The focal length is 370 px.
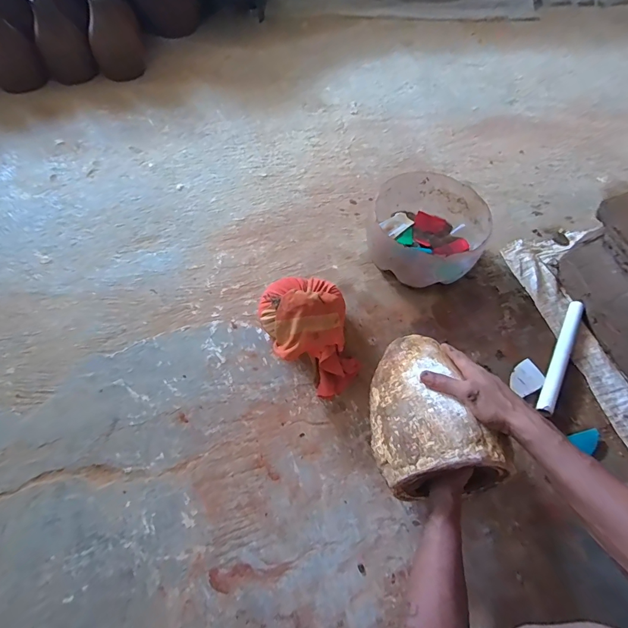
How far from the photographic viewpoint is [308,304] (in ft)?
1.95

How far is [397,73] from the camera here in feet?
3.95

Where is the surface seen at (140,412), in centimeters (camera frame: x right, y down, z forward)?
(-29.8, 16.9, 63.2)

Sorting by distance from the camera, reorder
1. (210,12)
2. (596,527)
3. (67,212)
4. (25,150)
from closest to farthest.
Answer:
(596,527), (67,212), (25,150), (210,12)

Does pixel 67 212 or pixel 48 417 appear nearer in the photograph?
pixel 48 417

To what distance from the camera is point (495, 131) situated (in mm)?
1093

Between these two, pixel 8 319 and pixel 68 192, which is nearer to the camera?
pixel 8 319

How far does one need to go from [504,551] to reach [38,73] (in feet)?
5.26

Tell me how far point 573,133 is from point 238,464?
127.5cm

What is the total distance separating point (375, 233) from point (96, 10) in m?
1.01

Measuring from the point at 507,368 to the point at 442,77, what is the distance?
1.00 metres

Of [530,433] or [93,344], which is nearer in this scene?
[530,433]

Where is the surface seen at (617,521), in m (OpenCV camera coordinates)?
(0.293, 0.200, 0.356)

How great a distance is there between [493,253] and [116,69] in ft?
3.88

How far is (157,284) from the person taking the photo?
0.76 meters

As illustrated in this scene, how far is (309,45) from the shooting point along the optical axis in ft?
4.24

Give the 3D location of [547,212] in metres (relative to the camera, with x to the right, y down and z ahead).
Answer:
(0.581, -0.254, 0.918)

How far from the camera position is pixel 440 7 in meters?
1.55

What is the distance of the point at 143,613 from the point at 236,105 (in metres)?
1.18

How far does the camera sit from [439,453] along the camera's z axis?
44.9 centimetres

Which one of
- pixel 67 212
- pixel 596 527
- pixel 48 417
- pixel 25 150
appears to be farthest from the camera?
pixel 25 150

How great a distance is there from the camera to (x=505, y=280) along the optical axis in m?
0.80

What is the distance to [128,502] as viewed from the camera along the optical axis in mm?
564
